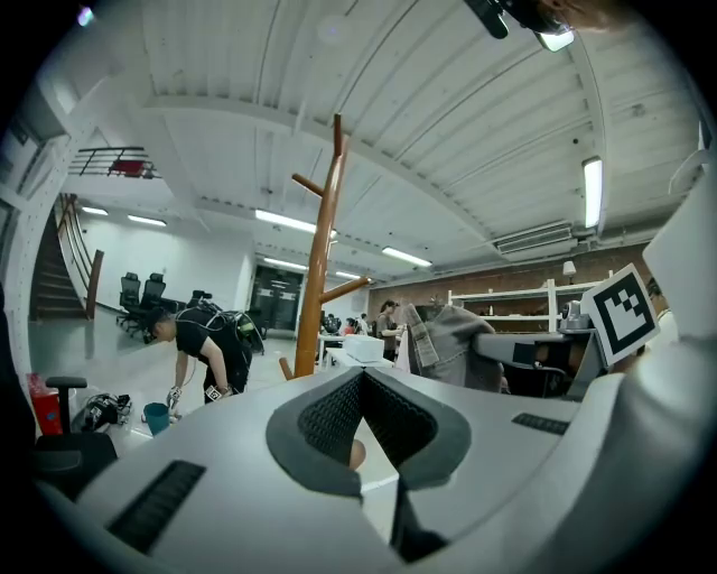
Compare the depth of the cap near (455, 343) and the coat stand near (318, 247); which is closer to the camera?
The cap

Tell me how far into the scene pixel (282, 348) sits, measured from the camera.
4.09 metres

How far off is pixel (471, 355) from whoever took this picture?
0.15 metres

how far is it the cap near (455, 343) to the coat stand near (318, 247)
0.24 metres

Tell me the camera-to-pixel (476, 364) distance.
0.15 metres

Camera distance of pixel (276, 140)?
1.31 metres

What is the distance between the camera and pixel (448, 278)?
4.01 metres

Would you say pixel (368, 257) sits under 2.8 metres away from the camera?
No

